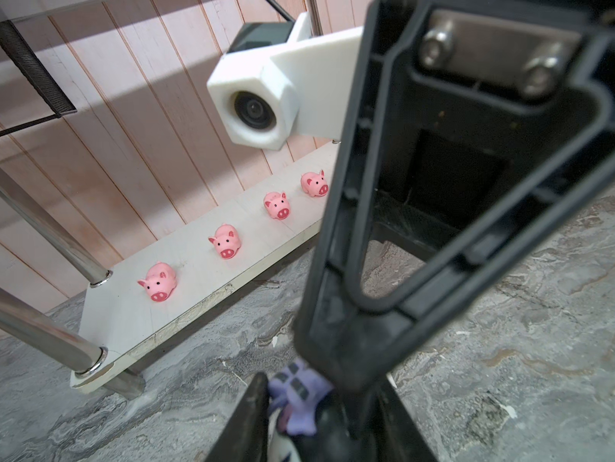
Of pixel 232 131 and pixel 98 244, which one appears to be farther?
pixel 98 244

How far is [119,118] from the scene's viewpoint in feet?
1.562

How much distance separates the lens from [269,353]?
0.944 feet

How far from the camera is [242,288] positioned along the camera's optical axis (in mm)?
378

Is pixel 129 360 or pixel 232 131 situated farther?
pixel 129 360

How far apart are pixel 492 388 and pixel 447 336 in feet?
0.162

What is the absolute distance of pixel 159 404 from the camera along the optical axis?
28.7 centimetres

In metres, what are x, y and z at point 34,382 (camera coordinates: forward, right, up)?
(0.378, -0.378, -0.197)

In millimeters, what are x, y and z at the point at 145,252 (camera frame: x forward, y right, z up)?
(415, -249, -32)

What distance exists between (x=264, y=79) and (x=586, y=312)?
1.030 feet

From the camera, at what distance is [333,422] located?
69mm

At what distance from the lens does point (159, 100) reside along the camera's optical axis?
492mm

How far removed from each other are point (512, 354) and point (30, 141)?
0.693 meters

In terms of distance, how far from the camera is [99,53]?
43.6 cm

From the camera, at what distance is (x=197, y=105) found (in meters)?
0.520

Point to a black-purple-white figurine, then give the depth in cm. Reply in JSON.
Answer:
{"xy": [301, 391], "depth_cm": 7.5}

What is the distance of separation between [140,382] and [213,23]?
0.545 m
